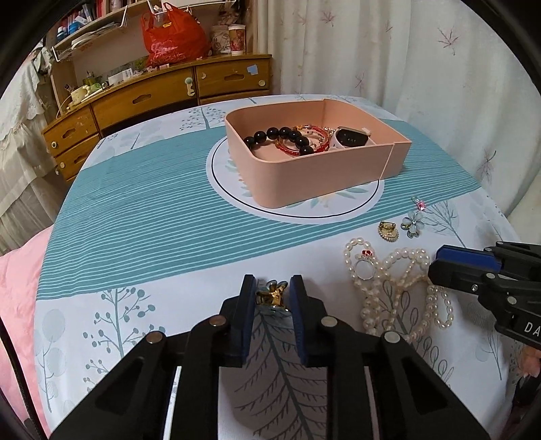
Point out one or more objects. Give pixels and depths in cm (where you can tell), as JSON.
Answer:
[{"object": "small gold brooch", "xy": [271, 295], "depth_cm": 12.0}, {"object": "black bead bracelet", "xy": [281, 135]}, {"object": "pink rectangular box", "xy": [321, 176], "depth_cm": 16.4}, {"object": "round gold pendant", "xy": [388, 231], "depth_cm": 15.3}, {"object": "red stone", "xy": [367, 252], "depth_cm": 14.5}, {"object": "white pearl necklace", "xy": [399, 288]}]

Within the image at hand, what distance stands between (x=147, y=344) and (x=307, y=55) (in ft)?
2.513

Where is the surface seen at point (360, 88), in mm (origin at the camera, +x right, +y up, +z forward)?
(268, 411, 462)

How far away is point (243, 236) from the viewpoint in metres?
0.155

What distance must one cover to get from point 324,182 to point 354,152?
0.123 ft

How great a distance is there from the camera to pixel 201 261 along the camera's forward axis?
0.141 meters

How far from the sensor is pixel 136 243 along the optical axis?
14.9cm

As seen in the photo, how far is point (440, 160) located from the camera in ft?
0.837

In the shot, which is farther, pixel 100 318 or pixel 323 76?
pixel 323 76

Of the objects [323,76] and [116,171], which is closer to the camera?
[116,171]

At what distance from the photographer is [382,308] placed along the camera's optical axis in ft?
0.386

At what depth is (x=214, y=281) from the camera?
13.1cm

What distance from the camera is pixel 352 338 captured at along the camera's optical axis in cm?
6.5

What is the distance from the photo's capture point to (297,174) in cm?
15.1

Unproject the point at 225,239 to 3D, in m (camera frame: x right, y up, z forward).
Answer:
(-0.033, -0.008, 0.153)

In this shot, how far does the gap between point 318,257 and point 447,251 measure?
4.18 inches

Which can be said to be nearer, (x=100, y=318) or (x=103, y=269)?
(x=100, y=318)

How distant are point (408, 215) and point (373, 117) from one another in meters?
0.130
